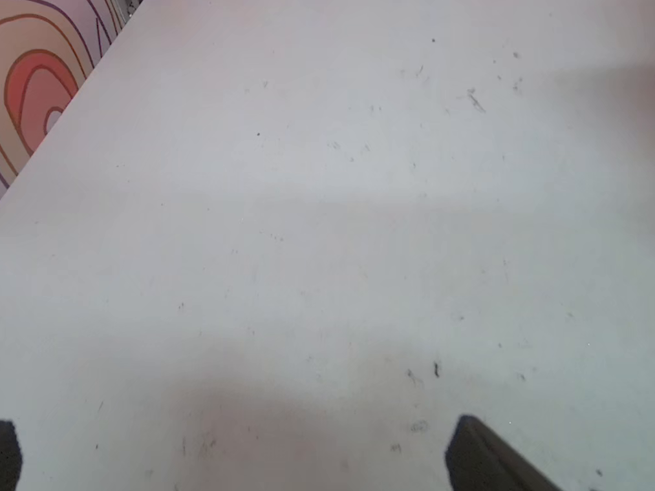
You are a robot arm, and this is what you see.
camera to the surface at 295,146 distance pls
Use centimeters.
approx. 27.4 centimeters
farther from camera: the surface at 123,234 or the surface at 640,435?
the surface at 123,234
Tell me the distance from the viewpoint to the surface at 214,57. Use centimeters.
approx. 34.3 centimeters
What's the as-the-crow-flies distance from the surface at 315,364 to the surface at 640,435 (centimeters)?
approx. 11.0 centimeters
What is the true 3D distance from the surface at 295,146 to the surface at 123,234 (centimeters)?
approx. 11.9 centimeters
Can you tell how far the surface at 315,364 is from the camera (centimeters)?
approx. 19.6 centimeters
